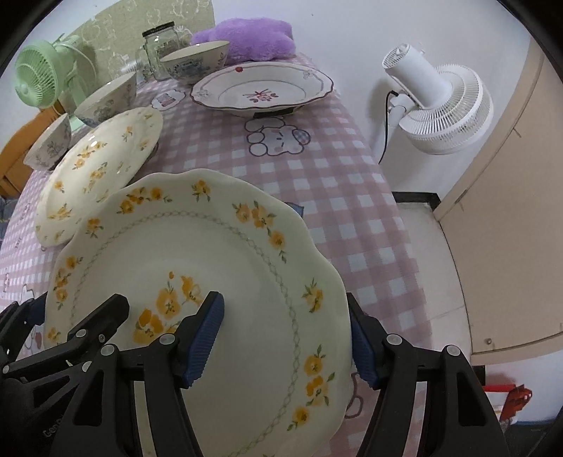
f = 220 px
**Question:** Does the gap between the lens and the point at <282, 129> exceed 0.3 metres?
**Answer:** No.

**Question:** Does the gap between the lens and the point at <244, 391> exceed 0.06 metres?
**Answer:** Yes.

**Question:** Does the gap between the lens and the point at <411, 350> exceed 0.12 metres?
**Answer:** No.

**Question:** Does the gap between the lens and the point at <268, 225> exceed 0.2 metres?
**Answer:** No.

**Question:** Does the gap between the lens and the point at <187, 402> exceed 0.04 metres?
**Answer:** Yes.

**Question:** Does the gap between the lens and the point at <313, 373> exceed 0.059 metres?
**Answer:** Yes.

